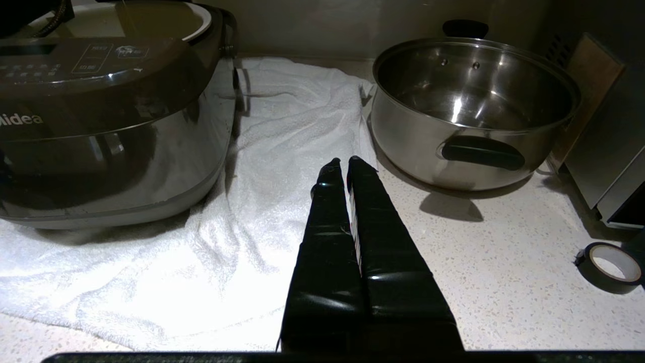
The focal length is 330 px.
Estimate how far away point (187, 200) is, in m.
0.318
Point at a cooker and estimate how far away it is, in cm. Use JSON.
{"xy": [111, 116], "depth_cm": 23.4}
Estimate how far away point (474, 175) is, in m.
0.329
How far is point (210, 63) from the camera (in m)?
0.313
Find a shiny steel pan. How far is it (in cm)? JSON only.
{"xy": [473, 105], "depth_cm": 44.6}
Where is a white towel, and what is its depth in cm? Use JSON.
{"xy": [282, 150], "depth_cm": 41.4}
